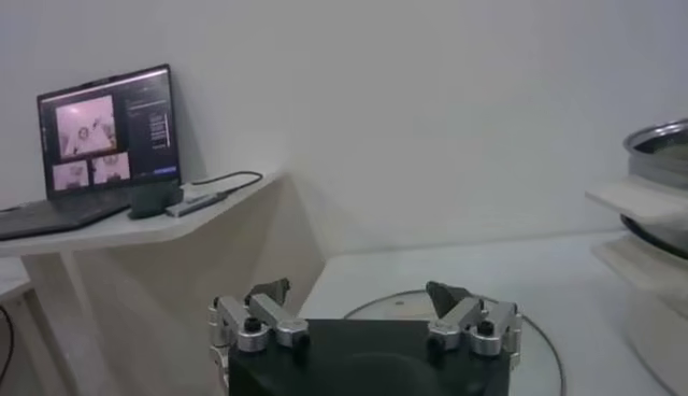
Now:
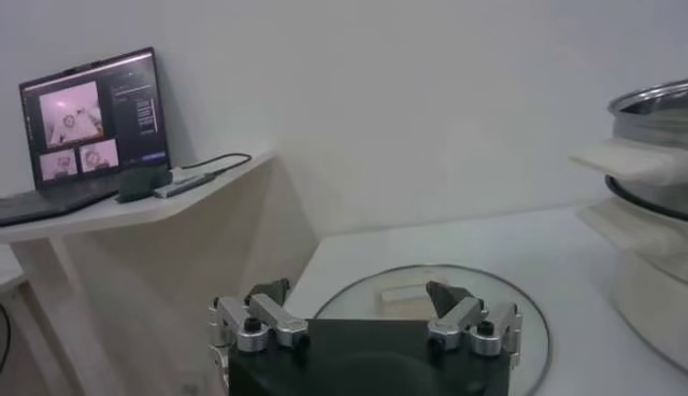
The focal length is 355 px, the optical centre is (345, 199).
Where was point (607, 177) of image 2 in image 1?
[623, 216]
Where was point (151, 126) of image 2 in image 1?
[163, 141]
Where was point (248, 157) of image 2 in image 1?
[260, 176]
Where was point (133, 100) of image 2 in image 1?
[147, 115]
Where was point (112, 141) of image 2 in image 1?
[124, 154]
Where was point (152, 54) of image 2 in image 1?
[167, 70]
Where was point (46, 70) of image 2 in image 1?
[64, 83]
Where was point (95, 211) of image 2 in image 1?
[106, 227]
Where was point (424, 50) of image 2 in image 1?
[436, 74]
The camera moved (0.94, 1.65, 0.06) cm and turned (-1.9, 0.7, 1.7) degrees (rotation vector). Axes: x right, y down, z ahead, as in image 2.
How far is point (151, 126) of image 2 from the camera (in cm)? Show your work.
Same point in image 1: (163, 141)
Lens distortion: small
Without the rotation = (163, 141) rotated by (1.9, -0.7, -1.7) degrees = (155, 134)
Disparity in y = 134 - 126 = 8 px, too small to triangulate
Estimated depth ≈ 73.2 cm
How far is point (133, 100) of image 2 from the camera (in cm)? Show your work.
Same point in image 1: (147, 115)
Lens distortion: small
Without the rotation = (147, 115) rotated by (1.9, -0.7, -1.7) degrees = (137, 108)
Disparity in y = 108 - 100 = 8 px, too small to triangulate
Estimated depth ≈ 73.6 cm
